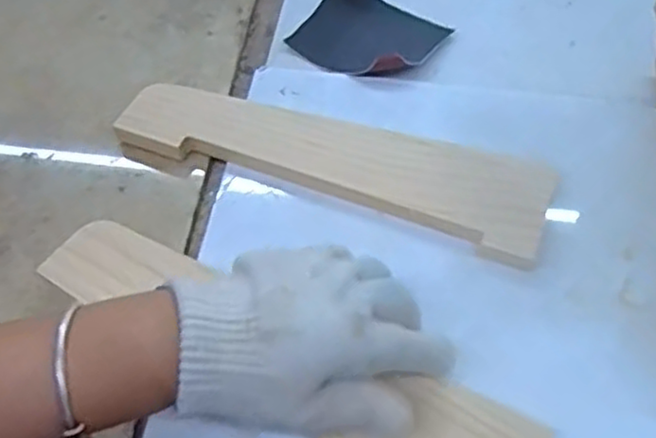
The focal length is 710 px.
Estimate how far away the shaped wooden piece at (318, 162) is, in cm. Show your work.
Edges: (127, 106), (544, 221)
Actual size ≈ 30.2 cm
Size in the image = √((544 − 127)² + (221 − 106)²) = 433 px
Depth = focal length × actual size / size in the image = 710 × 30.2 / 433 = 49.5 cm
